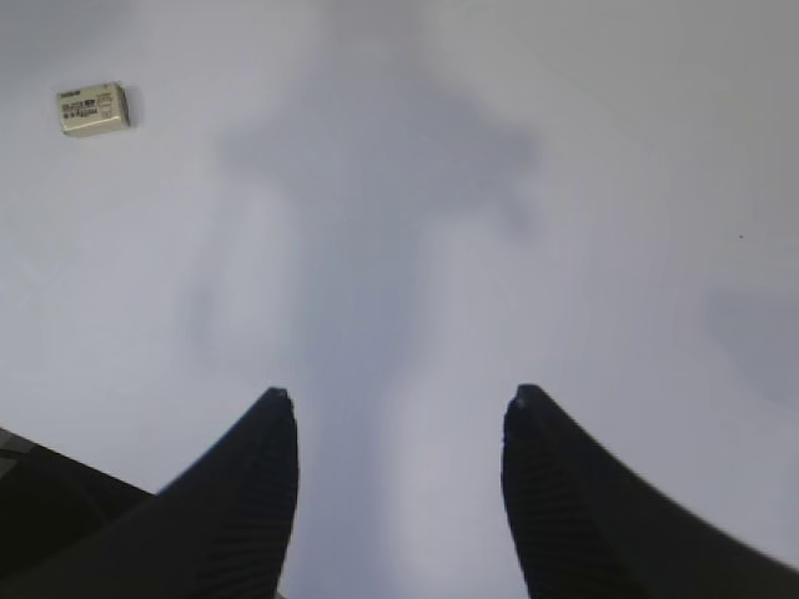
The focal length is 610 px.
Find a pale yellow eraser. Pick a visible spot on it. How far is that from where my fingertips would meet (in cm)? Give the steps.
Where the fingertips would meet: pixel (395, 404), depth ≈ 12.1 cm
Pale yellow eraser: pixel (95, 109), depth ≈ 32.7 cm
Forward = object depth − fingertip depth = 32.7 − 12.1 = 20.6 cm
Right of the fingertips ≈ -16.1 cm
Down from the fingertips ≈ -11.4 cm
Distance = √(forward² + right² + down²) = √(20.6² + (-16.1)² + (-11.4)²) = 28.5 cm
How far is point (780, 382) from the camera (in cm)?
33.1
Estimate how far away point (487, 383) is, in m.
0.333
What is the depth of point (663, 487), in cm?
33.1
